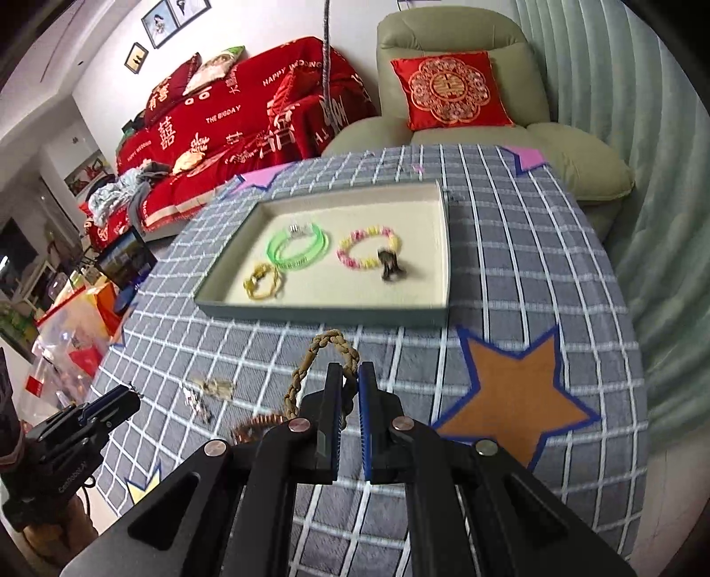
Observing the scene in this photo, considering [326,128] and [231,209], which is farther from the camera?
[326,128]

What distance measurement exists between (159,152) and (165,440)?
7.982ft

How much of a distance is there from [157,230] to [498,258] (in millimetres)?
1963

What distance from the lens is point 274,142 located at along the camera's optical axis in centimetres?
89.0

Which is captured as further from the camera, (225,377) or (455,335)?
(225,377)

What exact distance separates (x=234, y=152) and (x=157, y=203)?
687 mm

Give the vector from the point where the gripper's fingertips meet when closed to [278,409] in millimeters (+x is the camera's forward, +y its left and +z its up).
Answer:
(100, 63, -59)

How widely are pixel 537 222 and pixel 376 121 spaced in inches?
30.03

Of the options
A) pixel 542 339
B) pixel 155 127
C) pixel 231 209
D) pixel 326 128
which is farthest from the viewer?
pixel 155 127

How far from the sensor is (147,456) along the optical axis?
22.1cm

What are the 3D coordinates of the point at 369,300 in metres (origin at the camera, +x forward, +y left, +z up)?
(0.275, -0.022, 0.004)

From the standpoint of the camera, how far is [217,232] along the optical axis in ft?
1.542

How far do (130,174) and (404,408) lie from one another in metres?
2.901

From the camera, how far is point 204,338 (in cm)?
30.7

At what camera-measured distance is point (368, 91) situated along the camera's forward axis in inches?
49.05

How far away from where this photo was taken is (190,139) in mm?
1493

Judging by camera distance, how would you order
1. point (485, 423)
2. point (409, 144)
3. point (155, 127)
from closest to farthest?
1. point (485, 423)
2. point (409, 144)
3. point (155, 127)

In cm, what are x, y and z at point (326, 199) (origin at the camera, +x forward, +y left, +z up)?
(39.0, 3.2, 15.6)

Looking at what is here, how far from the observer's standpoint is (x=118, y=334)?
371mm

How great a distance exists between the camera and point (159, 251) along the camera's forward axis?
5.202 feet

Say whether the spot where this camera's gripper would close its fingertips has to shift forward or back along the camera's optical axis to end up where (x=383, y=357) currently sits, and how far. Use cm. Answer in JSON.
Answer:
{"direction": "forward", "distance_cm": 10.6}

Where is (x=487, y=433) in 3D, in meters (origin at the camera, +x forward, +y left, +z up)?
(0.171, -0.106, -0.099)

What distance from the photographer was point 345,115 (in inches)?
40.42

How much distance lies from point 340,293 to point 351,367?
162 millimetres

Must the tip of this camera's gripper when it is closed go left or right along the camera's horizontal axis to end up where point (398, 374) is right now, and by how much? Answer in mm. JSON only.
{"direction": "right", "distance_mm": 41}

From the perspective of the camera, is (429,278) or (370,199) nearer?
(429,278)

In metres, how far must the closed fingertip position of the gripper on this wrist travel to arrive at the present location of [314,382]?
0.118
